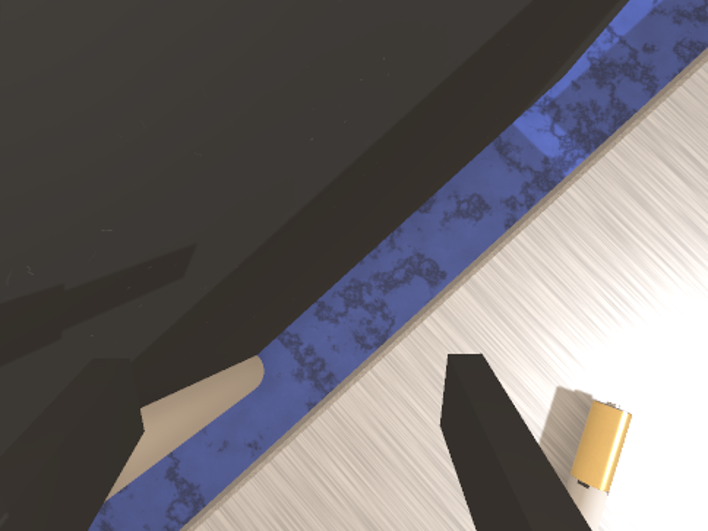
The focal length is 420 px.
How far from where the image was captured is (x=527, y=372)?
0.605 ft

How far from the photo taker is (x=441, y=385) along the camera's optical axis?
7.28 inches

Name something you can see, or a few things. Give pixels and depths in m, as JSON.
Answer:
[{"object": "battery", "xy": [597, 460], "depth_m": 0.167}]

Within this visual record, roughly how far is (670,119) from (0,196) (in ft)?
0.822

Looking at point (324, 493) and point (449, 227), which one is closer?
point (324, 493)

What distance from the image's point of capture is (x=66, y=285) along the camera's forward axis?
150 millimetres

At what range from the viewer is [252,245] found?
27.0 centimetres

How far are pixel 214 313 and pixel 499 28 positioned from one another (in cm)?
29.6

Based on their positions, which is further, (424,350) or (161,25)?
(424,350)

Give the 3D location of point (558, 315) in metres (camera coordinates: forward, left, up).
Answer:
(0.186, -0.090, -0.022)

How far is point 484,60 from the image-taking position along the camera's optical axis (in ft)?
1.076

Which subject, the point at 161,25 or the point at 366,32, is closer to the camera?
the point at 161,25

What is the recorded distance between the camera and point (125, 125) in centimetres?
11.0

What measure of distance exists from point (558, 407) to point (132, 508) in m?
0.978

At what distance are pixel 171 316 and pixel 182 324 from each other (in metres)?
0.031

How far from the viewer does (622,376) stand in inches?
7.20

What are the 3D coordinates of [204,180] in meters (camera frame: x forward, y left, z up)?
(0.162, 0.058, 0.033)

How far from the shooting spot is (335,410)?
0.185 m
